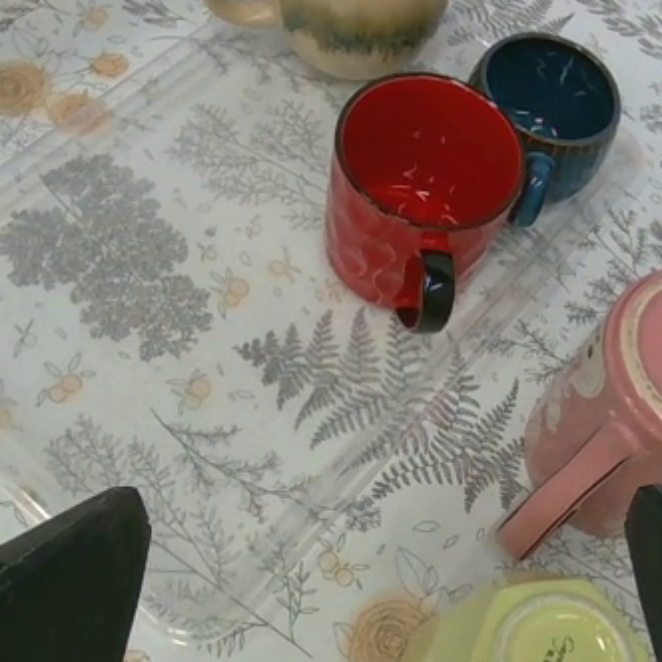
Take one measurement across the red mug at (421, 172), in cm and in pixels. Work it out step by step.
Real size ≈ 11.2 cm
Opposite edges: (350, 288), (472, 90)
Size in pixels = sqrt((472 - 350)^2 + (288 - 90)^2) = 233 px
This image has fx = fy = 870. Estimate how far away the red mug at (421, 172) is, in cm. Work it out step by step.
Distance from the camera = focal length * real size / size in pixels = 870 * 11.2 / 233 = 41.8 cm
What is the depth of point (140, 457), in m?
0.404
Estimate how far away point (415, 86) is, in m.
0.410
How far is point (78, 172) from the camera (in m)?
0.462
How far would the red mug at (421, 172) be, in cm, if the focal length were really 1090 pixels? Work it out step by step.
Distance from the camera = focal length * real size / size in pixels = 1090 * 11.2 / 233 = 52.4 cm
